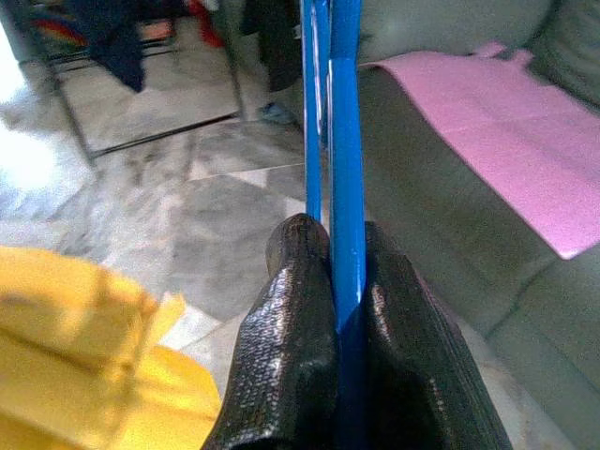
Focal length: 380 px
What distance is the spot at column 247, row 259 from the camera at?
~1002 millimeters
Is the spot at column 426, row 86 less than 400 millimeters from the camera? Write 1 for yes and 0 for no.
0
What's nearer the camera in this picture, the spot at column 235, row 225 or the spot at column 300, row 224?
the spot at column 300, row 224
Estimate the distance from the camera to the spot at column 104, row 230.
~1039 millimeters
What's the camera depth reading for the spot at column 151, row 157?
~1270 millimeters
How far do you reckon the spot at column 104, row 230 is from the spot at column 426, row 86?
~885 millimeters
